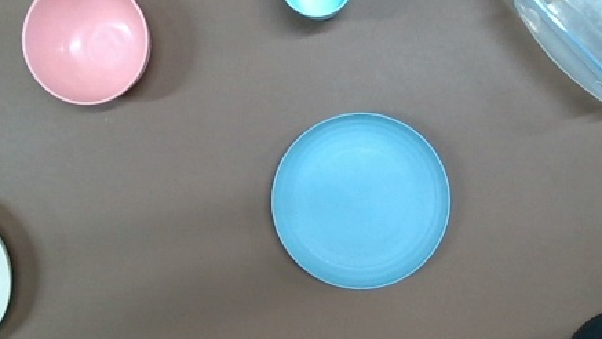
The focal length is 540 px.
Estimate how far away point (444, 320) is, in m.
0.619
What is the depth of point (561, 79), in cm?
59.5
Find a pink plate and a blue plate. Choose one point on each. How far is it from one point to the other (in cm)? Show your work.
Pink plate: at (86, 32), depth ≈ 58.0 cm
Blue plate: at (361, 183), depth ≈ 60.9 cm
Gap across the image ≈ 34.6 cm
Depth gap = 60.9 - 58.0 = 2.9 cm
Straight-line distance = √(gap across the image² + depth gap²) = √(34.6² + 2.9²) = 34.7 cm
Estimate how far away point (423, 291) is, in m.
0.618
